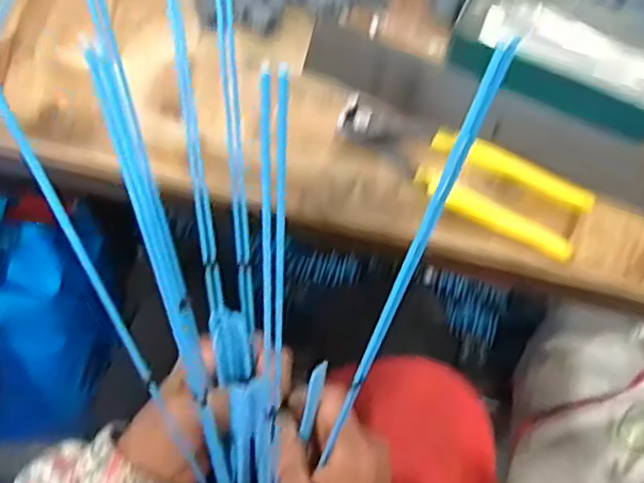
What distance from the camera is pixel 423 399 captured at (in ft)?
1.619

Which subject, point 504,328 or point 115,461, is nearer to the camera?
point 115,461

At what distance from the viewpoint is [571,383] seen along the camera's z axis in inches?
29.84

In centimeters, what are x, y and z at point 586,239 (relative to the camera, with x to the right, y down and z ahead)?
(16.7, -0.1, 39.3)

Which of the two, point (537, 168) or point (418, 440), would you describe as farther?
point (418, 440)

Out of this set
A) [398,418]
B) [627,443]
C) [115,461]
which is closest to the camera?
[115,461]

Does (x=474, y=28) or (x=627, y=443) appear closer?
(x=474, y=28)

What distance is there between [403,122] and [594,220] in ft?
0.451

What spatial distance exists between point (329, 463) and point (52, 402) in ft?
1.896

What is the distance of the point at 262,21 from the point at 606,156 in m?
0.245

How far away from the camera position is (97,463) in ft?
1.205

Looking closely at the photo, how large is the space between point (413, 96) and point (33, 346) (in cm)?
56.2

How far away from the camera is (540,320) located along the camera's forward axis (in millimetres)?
1004

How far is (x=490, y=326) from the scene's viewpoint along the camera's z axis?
1017 mm

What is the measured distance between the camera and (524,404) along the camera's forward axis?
0.842 m

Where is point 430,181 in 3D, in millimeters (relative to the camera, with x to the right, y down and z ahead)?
(69, -38, 391)

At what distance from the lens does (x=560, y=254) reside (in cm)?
38.5

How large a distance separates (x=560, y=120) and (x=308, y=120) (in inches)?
6.69

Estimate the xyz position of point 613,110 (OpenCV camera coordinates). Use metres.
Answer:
(0.203, -0.091, 0.434)

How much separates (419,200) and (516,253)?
0.225 ft

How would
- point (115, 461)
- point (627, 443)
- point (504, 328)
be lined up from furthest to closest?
point (504, 328), point (627, 443), point (115, 461)

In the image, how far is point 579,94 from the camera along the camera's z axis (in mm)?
443

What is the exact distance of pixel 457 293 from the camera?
103.0 cm
